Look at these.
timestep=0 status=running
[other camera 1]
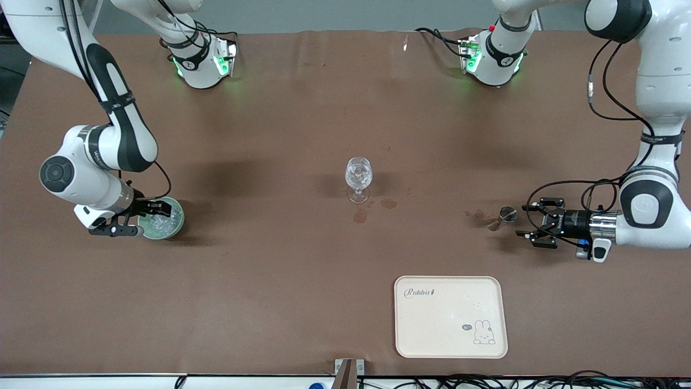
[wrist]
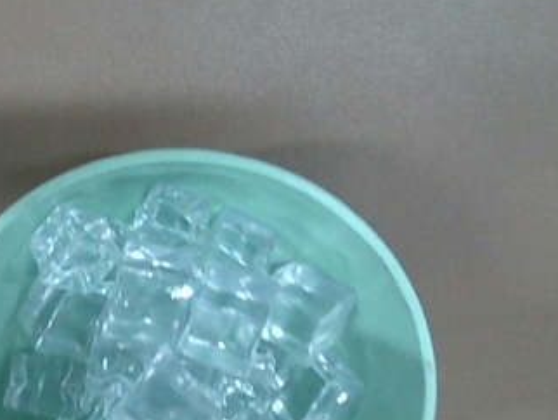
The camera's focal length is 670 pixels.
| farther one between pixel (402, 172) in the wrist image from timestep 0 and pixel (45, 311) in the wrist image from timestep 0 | pixel (402, 172) in the wrist image from timestep 0 |
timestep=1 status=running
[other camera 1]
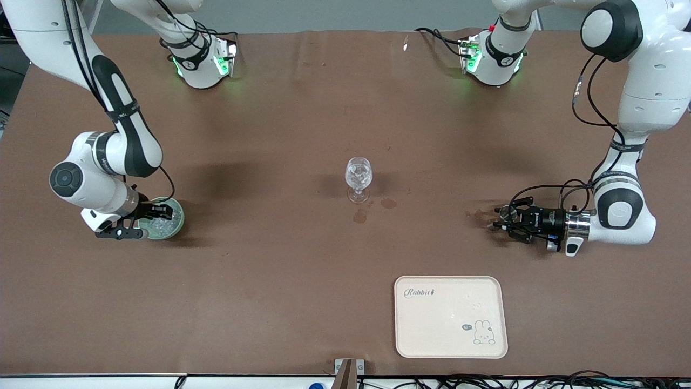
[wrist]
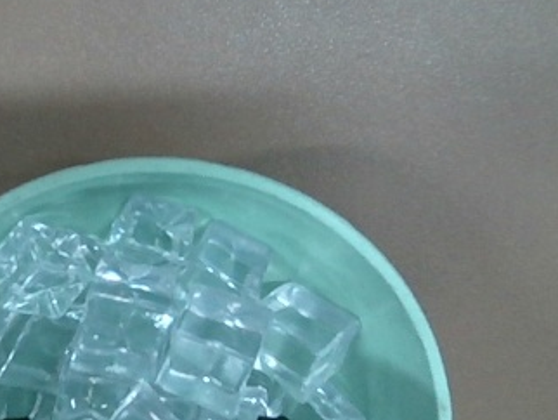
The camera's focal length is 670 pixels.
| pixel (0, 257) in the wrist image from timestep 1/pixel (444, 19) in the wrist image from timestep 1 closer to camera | pixel (0, 257) in the wrist image from timestep 1 |
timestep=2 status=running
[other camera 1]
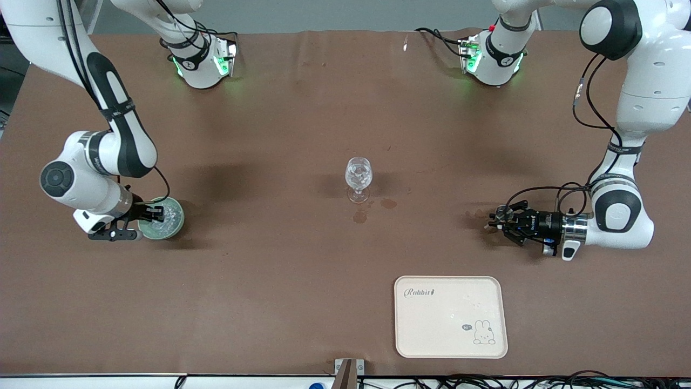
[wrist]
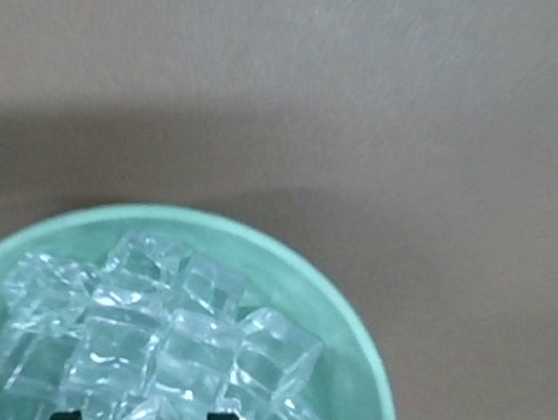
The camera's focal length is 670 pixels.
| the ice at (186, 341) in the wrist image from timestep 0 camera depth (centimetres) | 20 |
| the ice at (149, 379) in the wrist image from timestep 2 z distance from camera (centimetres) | 20 |
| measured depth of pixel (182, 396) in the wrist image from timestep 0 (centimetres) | 21 |
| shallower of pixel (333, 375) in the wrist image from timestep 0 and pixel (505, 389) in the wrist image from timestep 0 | pixel (333, 375) in the wrist image from timestep 0 |
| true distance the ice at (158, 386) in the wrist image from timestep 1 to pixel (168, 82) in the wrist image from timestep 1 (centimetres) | 8 |
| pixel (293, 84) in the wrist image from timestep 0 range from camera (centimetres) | 22 |
